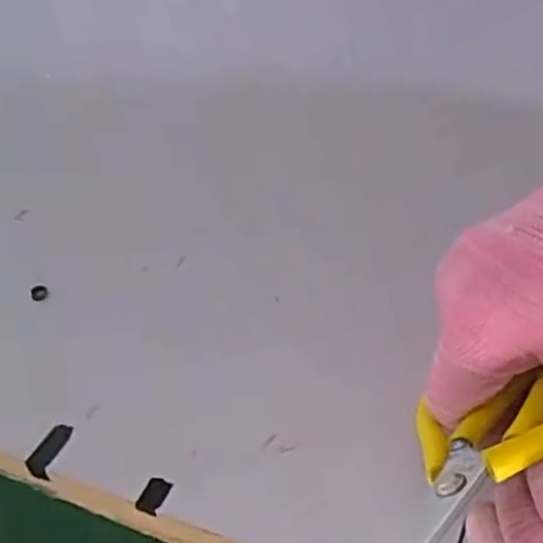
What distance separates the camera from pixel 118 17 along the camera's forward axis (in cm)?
66.5

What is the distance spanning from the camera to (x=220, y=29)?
0.69m

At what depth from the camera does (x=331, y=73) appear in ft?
2.65

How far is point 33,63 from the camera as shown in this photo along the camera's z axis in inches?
27.94

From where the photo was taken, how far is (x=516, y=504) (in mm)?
218

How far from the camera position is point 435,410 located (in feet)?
0.82

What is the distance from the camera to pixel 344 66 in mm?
844

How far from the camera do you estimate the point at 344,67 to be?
2.774 feet

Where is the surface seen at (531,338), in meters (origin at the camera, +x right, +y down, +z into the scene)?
(0.086, 0.022, 0.228)

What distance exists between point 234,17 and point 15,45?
0.656ft

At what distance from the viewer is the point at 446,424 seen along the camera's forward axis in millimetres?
247

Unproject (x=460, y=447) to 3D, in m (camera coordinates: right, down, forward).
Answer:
(0.063, 0.059, 0.231)

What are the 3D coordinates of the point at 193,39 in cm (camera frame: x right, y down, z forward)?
(-7.0, -21.6, 69.7)
